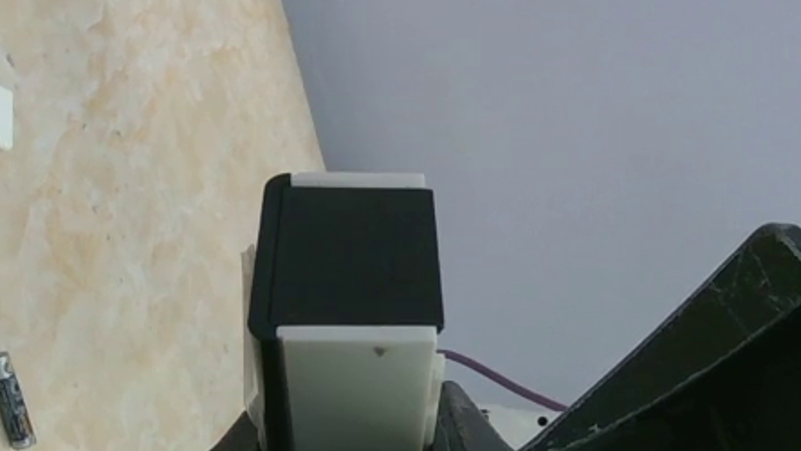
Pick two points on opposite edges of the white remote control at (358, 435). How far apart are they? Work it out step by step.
True size ≈ 2.3 cm
Opposite edges: (262, 435), (432, 435)
Apparent size = 432 − 262 = 170 px
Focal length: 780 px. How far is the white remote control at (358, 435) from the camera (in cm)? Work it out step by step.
Depth = focal length × true size ÷ apparent size = 780 × 2.3 ÷ 170 = 10.6 cm
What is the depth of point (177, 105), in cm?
49.8
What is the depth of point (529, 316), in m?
0.86
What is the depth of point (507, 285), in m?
0.85
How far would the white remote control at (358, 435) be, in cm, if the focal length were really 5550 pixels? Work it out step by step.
Depth = focal length × true size ÷ apparent size = 5550 × 2.3 ÷ 170 = 75.1 cm
